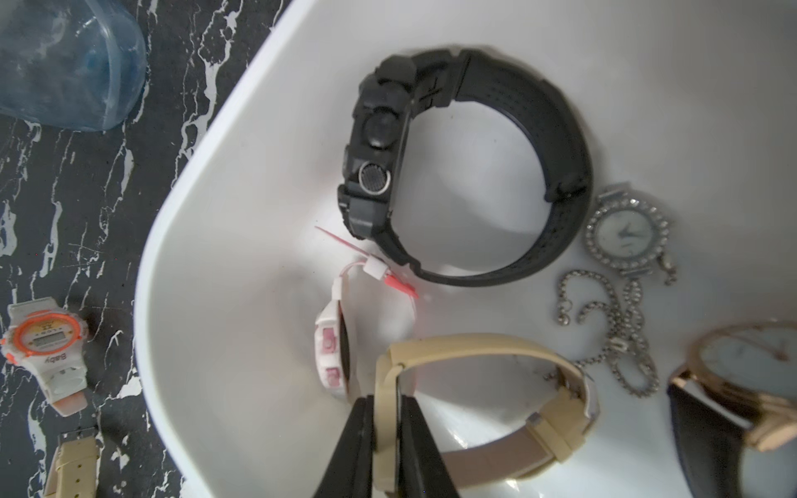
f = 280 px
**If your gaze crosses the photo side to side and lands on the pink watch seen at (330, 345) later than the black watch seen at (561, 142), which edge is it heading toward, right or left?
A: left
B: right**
A: left

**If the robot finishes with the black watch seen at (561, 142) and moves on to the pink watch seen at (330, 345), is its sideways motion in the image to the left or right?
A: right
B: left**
B: left

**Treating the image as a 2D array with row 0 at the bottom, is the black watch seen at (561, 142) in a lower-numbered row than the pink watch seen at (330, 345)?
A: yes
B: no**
B: no

